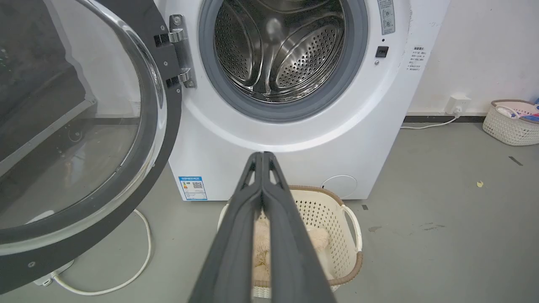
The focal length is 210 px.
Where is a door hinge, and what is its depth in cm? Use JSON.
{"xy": [178, 39], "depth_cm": 39.0}
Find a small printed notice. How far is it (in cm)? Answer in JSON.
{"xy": [191, 183], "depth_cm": 61.5}
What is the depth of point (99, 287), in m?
0.492
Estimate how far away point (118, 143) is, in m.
0.341
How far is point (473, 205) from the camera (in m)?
0.680
